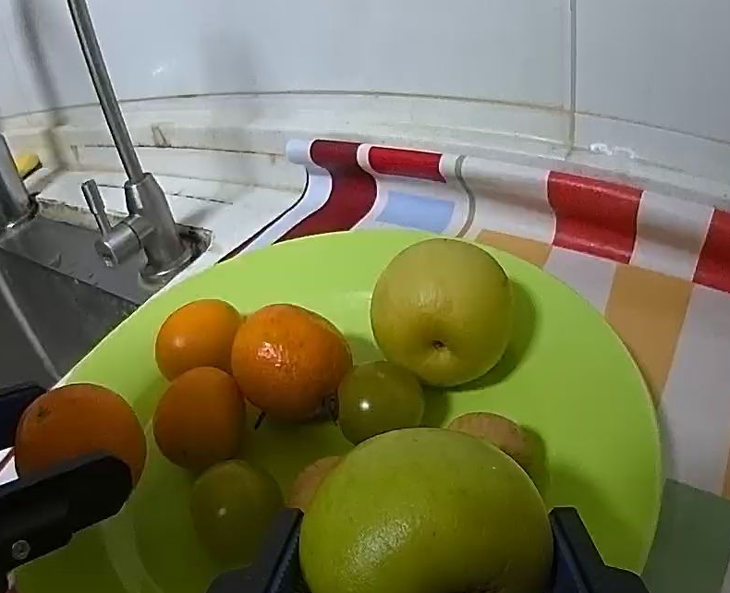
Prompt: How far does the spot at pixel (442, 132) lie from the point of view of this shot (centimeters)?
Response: 28.3cm

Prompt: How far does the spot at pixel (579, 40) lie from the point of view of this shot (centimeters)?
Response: 22.0cm

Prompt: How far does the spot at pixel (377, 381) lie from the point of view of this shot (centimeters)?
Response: 17.2cm

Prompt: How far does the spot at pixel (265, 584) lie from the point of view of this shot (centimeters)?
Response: 8.2cm

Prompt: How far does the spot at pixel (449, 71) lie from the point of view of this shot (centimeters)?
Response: 26.8cm

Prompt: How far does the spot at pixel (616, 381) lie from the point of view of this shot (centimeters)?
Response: 16.8cm

